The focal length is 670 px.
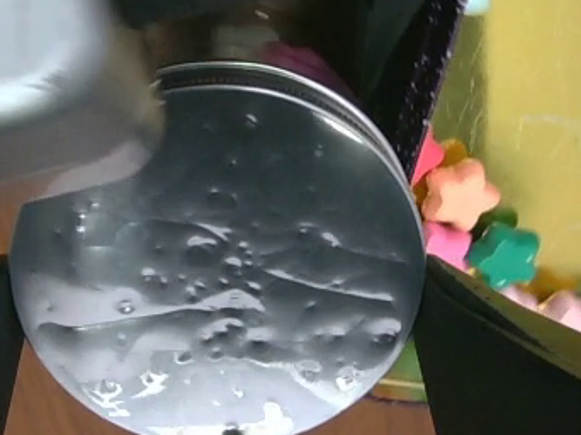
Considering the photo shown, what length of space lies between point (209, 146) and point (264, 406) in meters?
0.059

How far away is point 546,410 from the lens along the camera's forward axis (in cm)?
8.9

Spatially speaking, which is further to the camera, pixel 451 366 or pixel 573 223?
pixel 573 223

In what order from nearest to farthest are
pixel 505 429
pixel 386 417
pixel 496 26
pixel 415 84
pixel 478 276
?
pixel 505 429 → pixel 415 84 → pixel 496 26 → pixel 478 276 → pixel 386 417

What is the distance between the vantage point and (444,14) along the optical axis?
16.5 cm

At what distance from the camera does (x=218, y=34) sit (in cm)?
16.6

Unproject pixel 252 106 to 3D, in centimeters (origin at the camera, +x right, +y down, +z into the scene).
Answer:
(-0.7, -2.0, 11.9)

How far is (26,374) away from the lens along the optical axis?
261 millimetres

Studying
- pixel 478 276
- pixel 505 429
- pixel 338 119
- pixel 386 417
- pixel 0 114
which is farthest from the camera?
pixel 386 417

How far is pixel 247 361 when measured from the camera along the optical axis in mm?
140

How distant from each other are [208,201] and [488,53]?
0.424 feet

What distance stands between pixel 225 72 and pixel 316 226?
3.4cm

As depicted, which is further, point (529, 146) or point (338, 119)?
point (529, 146)

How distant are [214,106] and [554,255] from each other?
0.573ft

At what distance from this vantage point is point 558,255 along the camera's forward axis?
0.252 metres

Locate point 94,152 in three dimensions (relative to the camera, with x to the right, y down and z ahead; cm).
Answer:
(-1.8, -0.6, 6.0)

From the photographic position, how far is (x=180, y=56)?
15.0 centimetres

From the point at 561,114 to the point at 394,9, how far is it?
0.097 meters

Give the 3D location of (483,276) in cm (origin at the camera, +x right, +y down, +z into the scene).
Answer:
(6.6, 2.0, 23.8)

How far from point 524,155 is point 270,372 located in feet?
0.439

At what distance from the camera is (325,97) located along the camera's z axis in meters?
0.127

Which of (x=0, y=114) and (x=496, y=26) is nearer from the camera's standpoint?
(x=0, y=114)

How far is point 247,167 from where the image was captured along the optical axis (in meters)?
0.123
